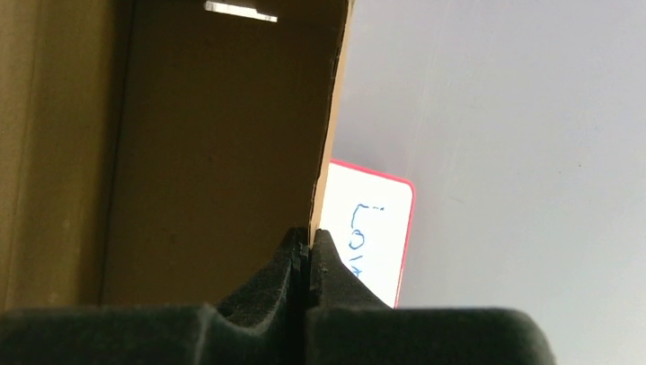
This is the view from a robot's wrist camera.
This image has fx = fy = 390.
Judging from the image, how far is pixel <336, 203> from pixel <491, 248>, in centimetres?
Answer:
Roughly 31.3 cm in a straight line.
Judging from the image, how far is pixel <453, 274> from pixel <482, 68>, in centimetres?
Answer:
Roughly 33.4 cm in a straight line.
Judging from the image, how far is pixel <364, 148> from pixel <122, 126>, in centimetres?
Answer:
Roughly 48.1 cm in a straight line.
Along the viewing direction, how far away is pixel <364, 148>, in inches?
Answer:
Close to 24.3 in.
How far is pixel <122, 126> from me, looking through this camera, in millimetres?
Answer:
Roughly 160 mm.
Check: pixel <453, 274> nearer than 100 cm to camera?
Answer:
Yep.
